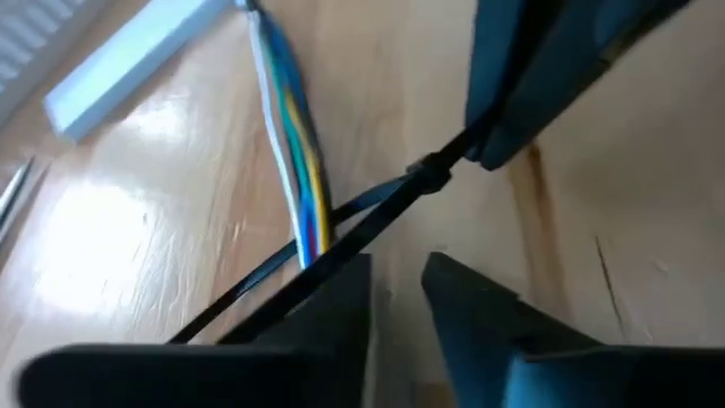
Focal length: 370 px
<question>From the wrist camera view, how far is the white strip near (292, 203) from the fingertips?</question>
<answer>Roughly 4.3 cm</answer>
